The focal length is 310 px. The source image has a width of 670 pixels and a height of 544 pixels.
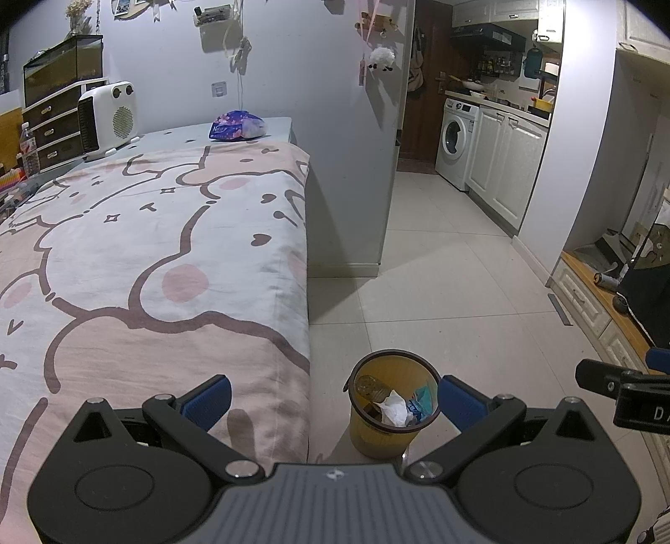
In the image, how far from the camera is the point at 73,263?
0.260 m

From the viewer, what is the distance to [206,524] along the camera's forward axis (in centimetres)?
4.3

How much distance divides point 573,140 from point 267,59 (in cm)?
156.7

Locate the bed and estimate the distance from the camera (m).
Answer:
(146, 260), 0.265 m

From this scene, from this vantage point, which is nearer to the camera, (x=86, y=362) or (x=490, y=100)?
(x=86, y=362)

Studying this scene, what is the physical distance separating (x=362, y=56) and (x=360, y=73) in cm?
7.0

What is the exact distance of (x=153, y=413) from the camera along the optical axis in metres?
0.081

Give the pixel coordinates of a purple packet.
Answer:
[237,129]

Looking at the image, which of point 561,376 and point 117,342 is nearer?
point 117,342

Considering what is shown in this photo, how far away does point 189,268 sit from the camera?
10.01 inches

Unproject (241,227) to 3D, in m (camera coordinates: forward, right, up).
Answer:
(0.313, -0.098, 0.082)

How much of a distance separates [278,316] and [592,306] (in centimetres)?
167.6

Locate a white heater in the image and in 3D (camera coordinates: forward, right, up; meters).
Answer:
[106, 119], at (0.620, -0.681, 0.557)

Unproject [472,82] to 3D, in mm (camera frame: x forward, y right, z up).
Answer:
(2194, 1319, 2122)

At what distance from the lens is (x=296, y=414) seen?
17.2 cm

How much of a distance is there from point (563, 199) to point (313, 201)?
4.548ft

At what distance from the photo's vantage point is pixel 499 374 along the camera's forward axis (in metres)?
1.099

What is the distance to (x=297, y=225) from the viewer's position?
1.119 feet

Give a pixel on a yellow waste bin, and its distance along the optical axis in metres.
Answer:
[391, 430], 0.675 metres

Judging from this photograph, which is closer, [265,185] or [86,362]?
[86,362]

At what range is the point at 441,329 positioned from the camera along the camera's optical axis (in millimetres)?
1275
